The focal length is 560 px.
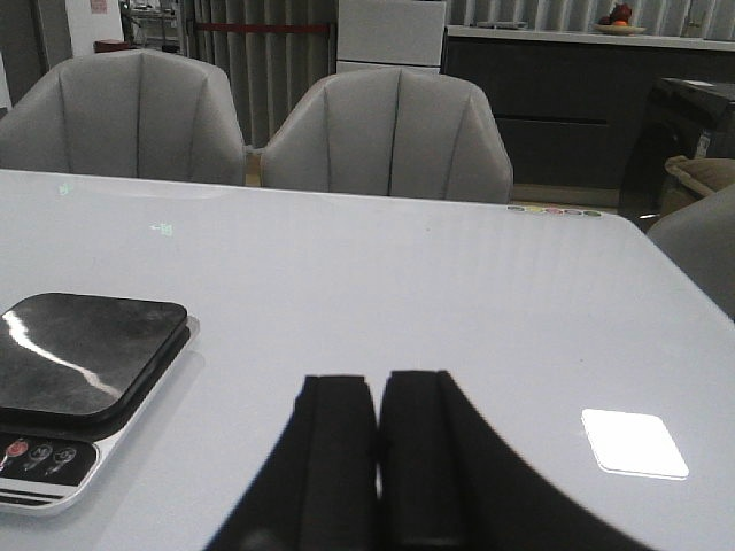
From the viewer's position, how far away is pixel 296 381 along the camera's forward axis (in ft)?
1.426

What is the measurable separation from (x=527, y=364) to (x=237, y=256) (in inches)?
13.52

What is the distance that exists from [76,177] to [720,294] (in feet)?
3.098

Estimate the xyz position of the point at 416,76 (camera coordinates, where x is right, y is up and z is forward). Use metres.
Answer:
(0.105, 0.377, 1.150)

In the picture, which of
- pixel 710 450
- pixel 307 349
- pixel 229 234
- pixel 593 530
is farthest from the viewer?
pixel 229 234

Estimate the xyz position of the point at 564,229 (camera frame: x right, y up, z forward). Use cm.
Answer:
(27.5, 4.5, 78.0)

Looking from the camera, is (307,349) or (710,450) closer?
(710,450)

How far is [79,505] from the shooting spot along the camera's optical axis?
1.046 ft

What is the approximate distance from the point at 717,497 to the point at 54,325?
464mm

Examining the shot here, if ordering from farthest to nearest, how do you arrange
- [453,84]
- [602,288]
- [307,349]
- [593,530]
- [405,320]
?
[453,84] → [602,288] → [405,320] → [307,349] → [593,530]

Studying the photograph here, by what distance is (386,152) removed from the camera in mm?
1154

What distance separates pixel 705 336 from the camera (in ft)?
1.736

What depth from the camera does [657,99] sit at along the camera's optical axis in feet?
6.487

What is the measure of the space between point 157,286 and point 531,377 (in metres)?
0.366

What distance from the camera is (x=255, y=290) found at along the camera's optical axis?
1.868ft

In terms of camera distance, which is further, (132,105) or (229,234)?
(132,105)

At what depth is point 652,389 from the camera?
450mm

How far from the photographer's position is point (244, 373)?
0.441 meters

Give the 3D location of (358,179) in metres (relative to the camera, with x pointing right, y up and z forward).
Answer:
(-0.011, 0.168, 1.154)

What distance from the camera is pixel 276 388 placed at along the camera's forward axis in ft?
1.395

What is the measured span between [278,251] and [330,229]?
101 mm

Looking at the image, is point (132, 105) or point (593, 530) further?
point (132, 105)

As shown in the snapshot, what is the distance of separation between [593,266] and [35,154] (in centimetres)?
102.2
